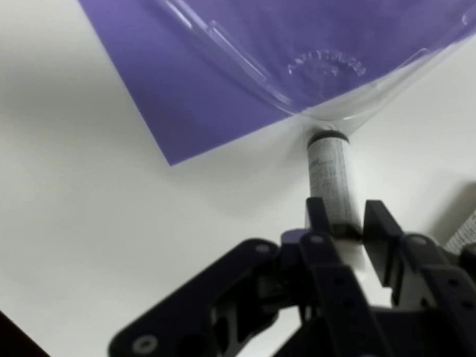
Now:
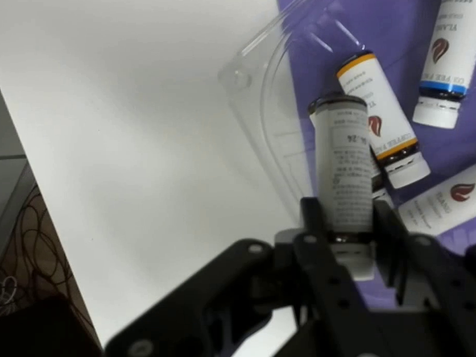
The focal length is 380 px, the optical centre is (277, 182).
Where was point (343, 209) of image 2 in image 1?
moved
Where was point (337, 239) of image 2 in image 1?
moved
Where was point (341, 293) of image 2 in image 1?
on the gripper
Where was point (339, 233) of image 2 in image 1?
moved
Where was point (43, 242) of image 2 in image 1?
out of view
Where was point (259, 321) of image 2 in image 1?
on the gripper
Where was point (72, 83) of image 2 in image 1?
out of view
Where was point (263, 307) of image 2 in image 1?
on the gripper
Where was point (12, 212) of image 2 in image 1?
out of view
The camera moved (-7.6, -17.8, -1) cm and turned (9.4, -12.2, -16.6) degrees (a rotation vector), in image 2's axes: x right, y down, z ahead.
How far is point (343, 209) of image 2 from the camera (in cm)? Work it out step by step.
Same point in image 1: it moved, so can't triangulate
Depth ≈ 15.1 cm
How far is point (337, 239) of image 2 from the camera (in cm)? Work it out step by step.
Same point in image 1: it moved, so can't triangulate
Depth ≈ 15.0 cm
